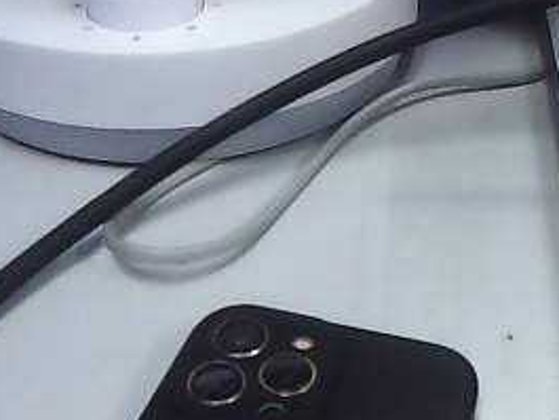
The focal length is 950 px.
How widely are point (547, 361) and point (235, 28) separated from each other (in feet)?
0.491

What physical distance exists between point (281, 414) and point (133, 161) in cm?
13.5

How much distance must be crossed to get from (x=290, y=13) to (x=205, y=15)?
0.027m

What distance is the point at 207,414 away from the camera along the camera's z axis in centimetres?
20.8

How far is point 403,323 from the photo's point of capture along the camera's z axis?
245 mm

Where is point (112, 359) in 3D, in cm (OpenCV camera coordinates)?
(-4.2, 3.8, 24.3)

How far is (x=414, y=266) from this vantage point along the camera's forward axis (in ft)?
0.861

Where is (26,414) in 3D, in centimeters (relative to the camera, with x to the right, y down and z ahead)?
(-6.0, 4.9, 23.0)

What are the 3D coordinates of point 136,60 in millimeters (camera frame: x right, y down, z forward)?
(-45, -47, 311)

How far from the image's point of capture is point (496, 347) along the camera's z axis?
0.774 ft

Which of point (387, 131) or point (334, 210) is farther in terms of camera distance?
point (387, 131)

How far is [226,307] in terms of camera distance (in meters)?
0.233

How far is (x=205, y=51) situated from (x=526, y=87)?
0.377ft

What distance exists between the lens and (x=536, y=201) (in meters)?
0.283

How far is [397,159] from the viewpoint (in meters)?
0.306

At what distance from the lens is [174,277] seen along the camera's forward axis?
0.877 feet

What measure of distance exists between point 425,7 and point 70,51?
148 millimetres

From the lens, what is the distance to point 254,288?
26.1 centimetres

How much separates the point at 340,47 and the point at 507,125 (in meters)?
0.061
